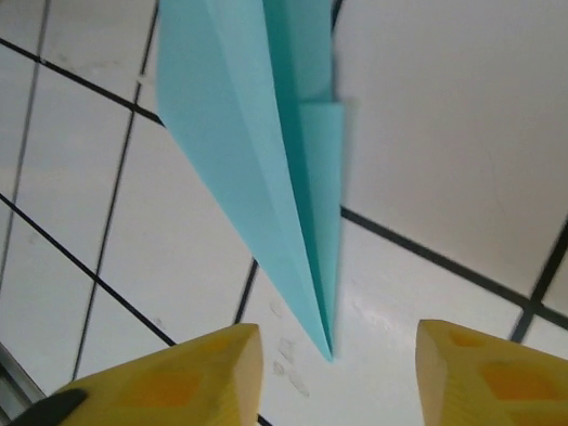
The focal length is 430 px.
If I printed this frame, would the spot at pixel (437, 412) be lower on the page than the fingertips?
yes
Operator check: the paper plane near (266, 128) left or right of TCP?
left
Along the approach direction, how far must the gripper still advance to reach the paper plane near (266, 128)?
3.9in
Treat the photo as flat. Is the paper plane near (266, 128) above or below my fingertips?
above
